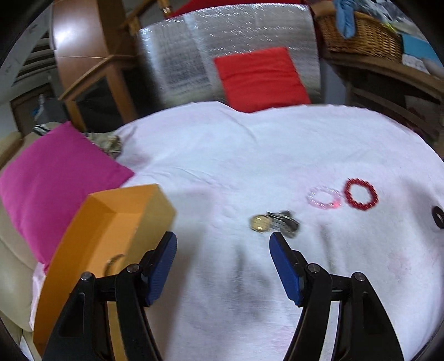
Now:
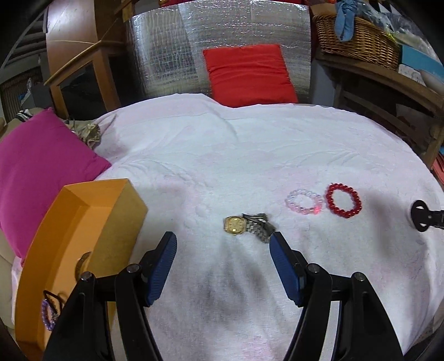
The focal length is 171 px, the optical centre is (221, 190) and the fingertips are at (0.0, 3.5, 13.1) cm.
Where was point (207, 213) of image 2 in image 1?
[234, 214]
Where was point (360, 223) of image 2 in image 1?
[377, 215]
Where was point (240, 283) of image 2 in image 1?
[267, 276]
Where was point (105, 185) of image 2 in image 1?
[132, 191]
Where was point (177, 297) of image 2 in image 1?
[208, 292]
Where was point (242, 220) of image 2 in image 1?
[266, 218]
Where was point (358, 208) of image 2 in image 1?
[375, 200]
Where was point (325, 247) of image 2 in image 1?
[345, 238]
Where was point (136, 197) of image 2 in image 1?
[165, 201]
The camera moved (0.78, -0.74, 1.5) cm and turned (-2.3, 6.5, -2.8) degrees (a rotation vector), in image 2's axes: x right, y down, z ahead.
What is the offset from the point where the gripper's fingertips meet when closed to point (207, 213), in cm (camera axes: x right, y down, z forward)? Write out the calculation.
In image 1: (234, 214)
Lens distortion: small
Without the rotation = (234, 214) rotated by (2.3, -6.5, 2.8) degrees = (214, 207)
Parallax in x = 214 − 207 = 7 px, too small to triangulate
Depth ≈ 22.8 cm
Right of the camera = (x − centre x) × depth / focal length = (207 − 221) × 22.8 / 171 = -1.9 cm
Down from the camera = (y − centre y) × depth / focal length = (213 − 190) × 22.8 / 171 = 3.1 cm
Offset = (right, down, depth) − fingertips = (-1.9, 3.1, 22.8) − (0.0, 3.5, 13.1) = (-1.9, -0.4, 9.7) cm
Between the fingers? no
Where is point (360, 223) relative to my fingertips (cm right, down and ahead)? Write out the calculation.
In image 1: (377, 215)
Lens distortion: too large to triangulate
Depth ≈ 17.1 cm
Right of the camera ≈ 18.8 cm
Down from the camera ≈ 4.5 cm
Offset = (right, down, depth) − fingertips = (18.8, 4.5, 17.1) − (0.0, 3.5, 13.1) = (18.8, 1.0, 4.0) cm
Between the fingers? no
